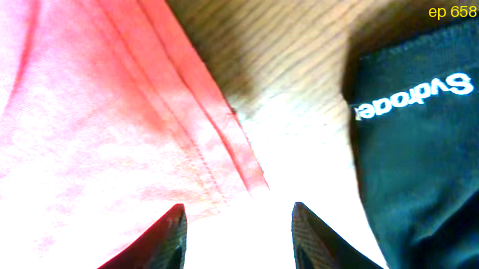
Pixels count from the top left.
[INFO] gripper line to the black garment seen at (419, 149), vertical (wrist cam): Up 1.5 cm
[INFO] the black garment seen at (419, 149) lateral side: Right
